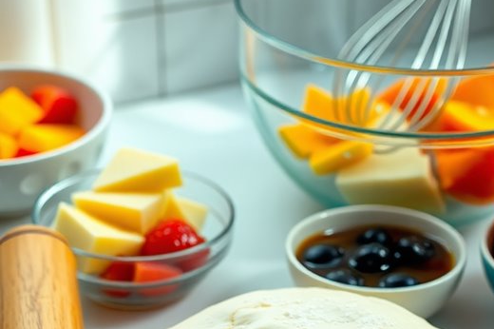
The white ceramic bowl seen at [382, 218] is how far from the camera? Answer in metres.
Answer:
1.026 metres
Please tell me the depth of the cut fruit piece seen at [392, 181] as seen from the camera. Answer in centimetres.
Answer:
104.6 centimetres
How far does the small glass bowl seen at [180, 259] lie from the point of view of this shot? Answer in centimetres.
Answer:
99.4 centimetres
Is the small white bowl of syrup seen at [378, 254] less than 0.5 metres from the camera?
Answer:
no
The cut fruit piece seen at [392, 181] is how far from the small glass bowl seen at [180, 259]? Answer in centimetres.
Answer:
16.2 centimetres
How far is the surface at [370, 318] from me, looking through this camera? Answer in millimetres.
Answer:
880 millimetres
